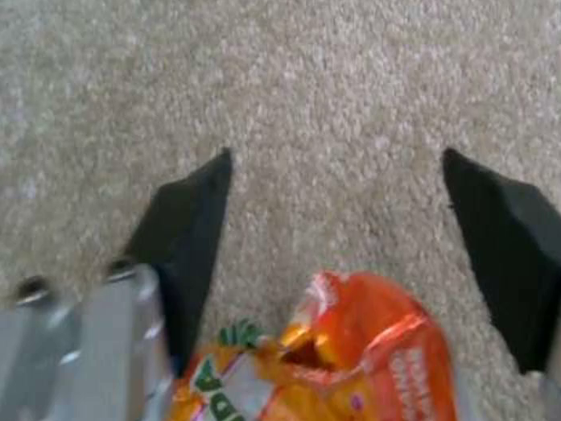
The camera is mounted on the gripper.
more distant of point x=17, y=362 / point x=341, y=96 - Point x=341, y=96.
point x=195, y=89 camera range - 7.1 inches.
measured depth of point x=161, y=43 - 7.5 inches.
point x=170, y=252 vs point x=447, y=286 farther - Point x=447, y=286.
